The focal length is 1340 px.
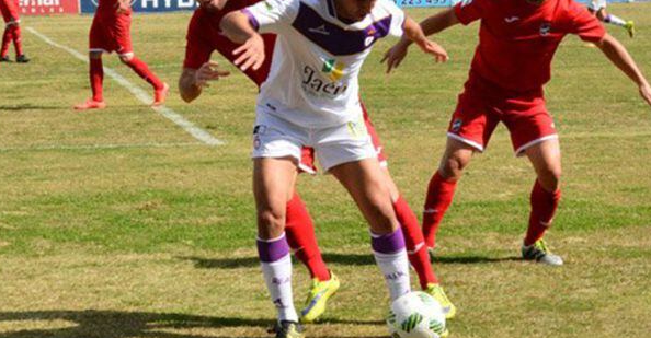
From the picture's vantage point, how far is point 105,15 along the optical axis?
17.1 metres

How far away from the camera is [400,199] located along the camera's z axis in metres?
7.26

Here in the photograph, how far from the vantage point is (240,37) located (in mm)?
6011

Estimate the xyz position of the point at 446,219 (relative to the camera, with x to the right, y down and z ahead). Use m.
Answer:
(0.89, 0.37, 9.87)

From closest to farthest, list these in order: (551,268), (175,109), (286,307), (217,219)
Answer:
(286,307), (551,268), (217,219), (175,109)

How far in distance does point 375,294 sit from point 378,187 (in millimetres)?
1251

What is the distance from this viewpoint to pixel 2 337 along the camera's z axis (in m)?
6.82

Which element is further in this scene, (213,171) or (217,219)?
(213,171)

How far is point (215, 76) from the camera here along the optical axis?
6345 mm

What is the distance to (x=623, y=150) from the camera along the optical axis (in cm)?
1299

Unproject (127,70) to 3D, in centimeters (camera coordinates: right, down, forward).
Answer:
(-341, -170, 2313)

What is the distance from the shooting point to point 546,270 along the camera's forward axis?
8.16m

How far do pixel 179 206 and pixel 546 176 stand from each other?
329 cm

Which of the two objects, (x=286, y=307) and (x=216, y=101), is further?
(x=216, y=101)

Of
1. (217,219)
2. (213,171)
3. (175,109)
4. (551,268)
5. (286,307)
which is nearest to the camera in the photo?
(286,307)

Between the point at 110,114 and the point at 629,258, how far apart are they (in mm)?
9648

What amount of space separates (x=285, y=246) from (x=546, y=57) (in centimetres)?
269

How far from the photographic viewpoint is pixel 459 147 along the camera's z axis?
8.46 metres

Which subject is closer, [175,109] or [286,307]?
[286,307]

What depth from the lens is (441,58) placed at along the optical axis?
7045 mm

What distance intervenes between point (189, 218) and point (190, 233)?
58 centimetres

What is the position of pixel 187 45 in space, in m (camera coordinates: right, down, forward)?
(-0.78, -0.70, 7.63)

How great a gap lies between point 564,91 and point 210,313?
1213cm
